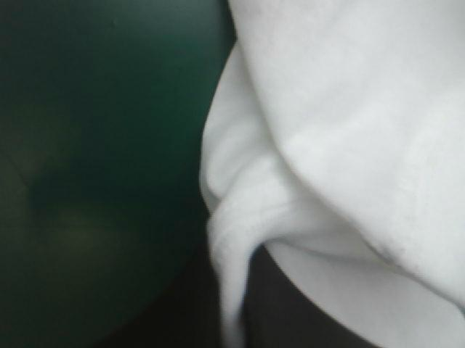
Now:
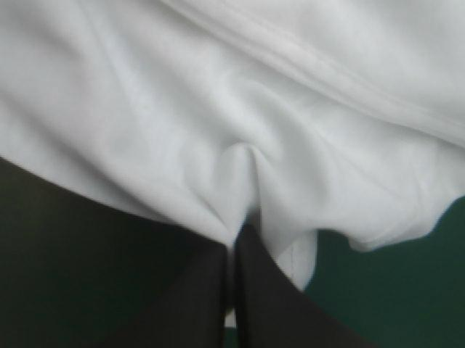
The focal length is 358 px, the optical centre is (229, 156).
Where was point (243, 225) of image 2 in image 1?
moved
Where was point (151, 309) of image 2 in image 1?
on the gripper
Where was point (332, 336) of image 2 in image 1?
on the gripper
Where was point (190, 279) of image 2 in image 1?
on the gripper
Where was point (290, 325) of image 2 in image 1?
on the gripper
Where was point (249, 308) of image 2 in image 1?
on the gripper
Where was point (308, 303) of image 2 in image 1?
on the gripper
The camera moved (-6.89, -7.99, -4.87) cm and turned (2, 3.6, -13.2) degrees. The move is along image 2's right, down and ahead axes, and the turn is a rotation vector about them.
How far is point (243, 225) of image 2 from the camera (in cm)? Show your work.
In image 1: it moved, so can't triangulate
Depth ~ 11.5 cm
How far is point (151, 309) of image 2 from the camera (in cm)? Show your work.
In image 1: it moves with the camera, so can't triangulate
Depth ~ 7.1 cm
